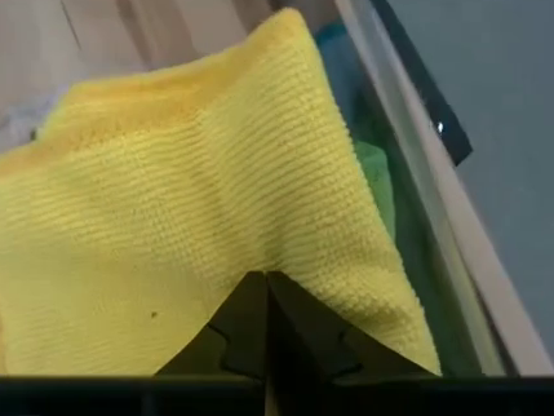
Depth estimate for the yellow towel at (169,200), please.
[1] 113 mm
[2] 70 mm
1
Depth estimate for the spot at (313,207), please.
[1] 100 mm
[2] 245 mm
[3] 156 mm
1
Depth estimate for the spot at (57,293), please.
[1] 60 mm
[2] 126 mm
2
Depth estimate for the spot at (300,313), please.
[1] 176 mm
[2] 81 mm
2
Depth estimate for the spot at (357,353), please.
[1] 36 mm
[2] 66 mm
2
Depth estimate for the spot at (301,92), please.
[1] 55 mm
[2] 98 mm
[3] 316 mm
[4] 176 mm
2
